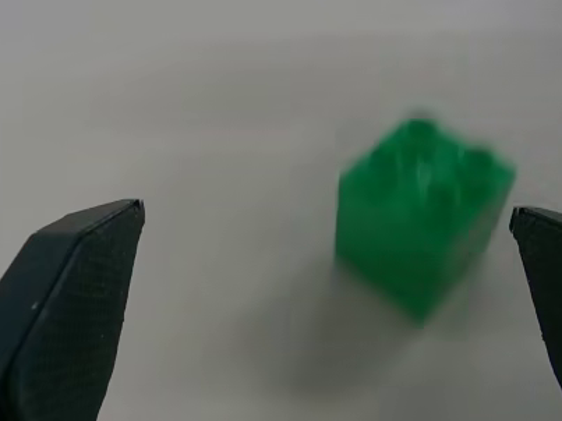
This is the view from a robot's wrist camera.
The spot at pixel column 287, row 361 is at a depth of 14 cm.
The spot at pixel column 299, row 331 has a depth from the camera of 15 cm.
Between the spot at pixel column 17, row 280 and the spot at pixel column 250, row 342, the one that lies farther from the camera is the spot at pixel column 250, row 342.
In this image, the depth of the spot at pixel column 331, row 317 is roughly 15 cm.
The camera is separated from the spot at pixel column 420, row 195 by 13 cm.
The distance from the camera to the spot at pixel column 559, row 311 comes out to 9 cm.
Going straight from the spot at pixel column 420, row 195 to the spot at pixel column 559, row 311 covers 5 cm.
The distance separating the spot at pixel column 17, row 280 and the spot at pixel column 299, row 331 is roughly 9 cm.
